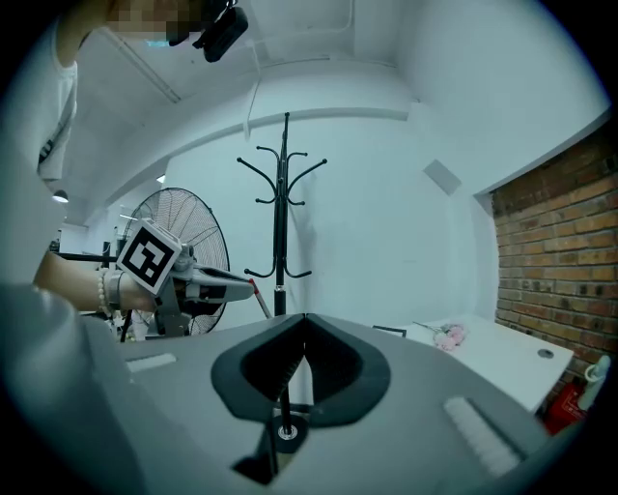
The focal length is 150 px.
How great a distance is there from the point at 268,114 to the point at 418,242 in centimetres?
131.2

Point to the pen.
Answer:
(259, 297)

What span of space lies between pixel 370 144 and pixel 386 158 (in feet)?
0.452

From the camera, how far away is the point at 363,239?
73.0 centimetres

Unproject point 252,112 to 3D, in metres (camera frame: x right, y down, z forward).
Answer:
(-0.446, -1.036, 0.889)

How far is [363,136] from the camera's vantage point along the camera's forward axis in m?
0.794

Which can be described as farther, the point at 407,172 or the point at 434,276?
the point at 407,172

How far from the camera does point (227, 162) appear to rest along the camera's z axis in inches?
35.87

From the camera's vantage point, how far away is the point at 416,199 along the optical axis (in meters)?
0.707

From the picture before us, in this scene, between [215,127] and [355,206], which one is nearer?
[355,206]

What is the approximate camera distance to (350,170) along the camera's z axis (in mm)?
782

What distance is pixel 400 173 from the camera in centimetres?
73.6

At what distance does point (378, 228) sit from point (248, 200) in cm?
76.9

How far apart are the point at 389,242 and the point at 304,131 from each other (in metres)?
0.898

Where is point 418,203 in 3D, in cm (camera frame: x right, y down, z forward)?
(62.8, -22.5, 70.3)

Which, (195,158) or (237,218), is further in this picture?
(195,158)

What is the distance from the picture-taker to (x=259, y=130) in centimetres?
90.8

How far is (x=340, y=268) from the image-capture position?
73.2cm
